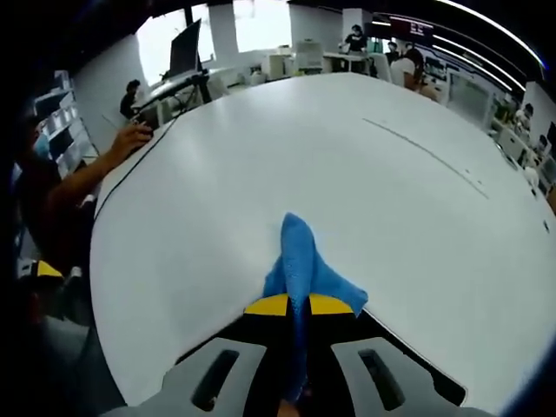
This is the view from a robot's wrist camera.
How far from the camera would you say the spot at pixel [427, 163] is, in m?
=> I'd estimate 0.229 m.
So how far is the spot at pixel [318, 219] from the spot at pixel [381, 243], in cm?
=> Around 6.7 cm.
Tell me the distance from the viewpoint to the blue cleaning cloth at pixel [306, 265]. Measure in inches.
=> Roughly 4.6 in.
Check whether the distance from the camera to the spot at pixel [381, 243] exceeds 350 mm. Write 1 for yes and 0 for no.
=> 0
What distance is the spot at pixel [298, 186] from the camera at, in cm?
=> Estimated at 20.8 cm.
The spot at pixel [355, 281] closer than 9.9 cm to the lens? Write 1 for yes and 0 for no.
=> 0
